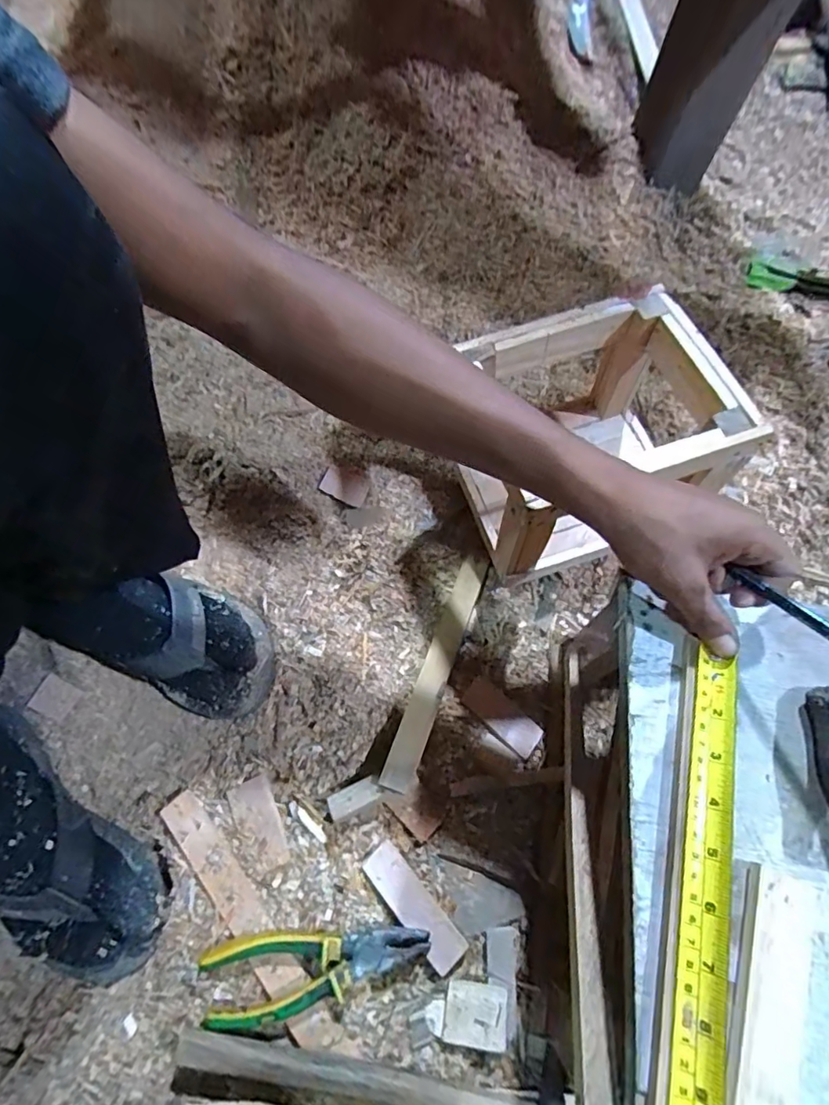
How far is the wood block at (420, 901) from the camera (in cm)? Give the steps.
Edge pixels: (373, 851), (457, 965)
Actual span across the view ≈ 11.9 cm
Span in pixels = √((457 - 373)² + (965 - 851)²) = 142 px
Focal length ≈ 520 px
Distance = focal length × actual span / span in pixels = 520 × 11.9 / 142 = 43.6 cm
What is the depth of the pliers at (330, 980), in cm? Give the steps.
Edge pixels: (198, 961), (425, 955)
Actual span across the view ≈ 17.9 cm
Span in pixels = √((425 - 198)² + (961 - 955)²) = 227 px
Distance = focal length × actual span / span in pixels = 520 × 17.9 / 227 = 41.0 cm
